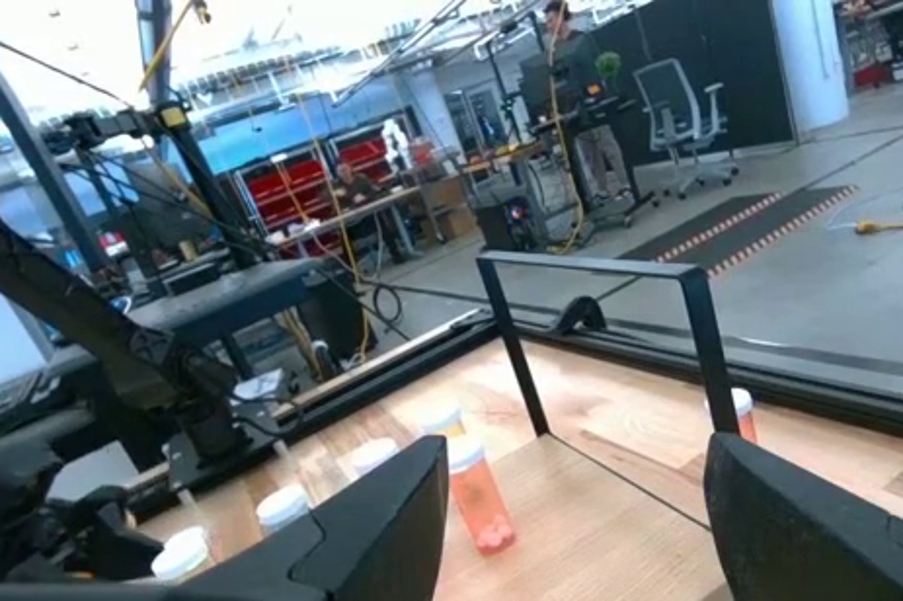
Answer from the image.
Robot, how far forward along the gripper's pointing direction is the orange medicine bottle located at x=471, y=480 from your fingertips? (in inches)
8.2 in

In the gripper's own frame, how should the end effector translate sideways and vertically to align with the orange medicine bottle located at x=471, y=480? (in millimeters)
left by 38 mm; down by 134 mm

